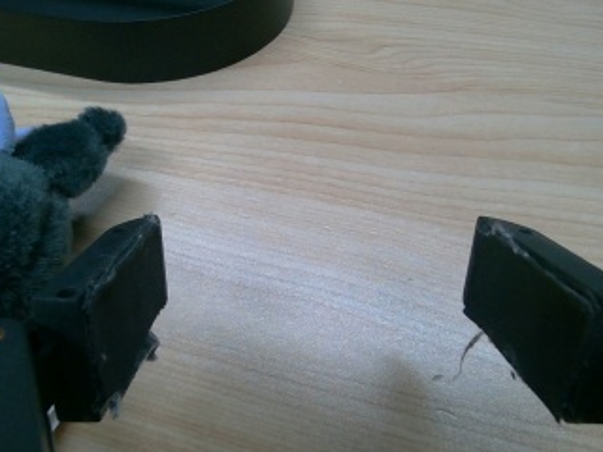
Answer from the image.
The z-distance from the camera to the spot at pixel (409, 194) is 15.6 cm.
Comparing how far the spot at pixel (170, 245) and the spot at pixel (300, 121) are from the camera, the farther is the spot at pixel (300, 121).
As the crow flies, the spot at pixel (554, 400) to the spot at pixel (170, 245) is 11.3 cm.
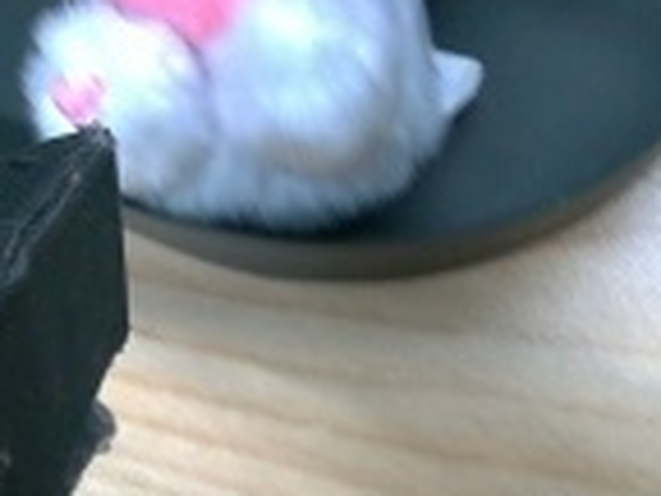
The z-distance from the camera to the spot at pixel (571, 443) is 15.5 cm.
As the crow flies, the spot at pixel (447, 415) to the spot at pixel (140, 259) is 5.6 cm.
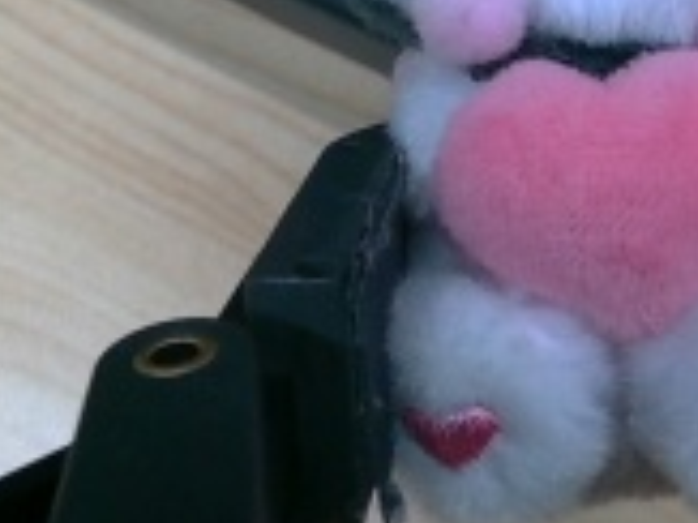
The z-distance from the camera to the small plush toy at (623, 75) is 7.6 cm.
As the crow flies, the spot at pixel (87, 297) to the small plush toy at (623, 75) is 15.1 cm.
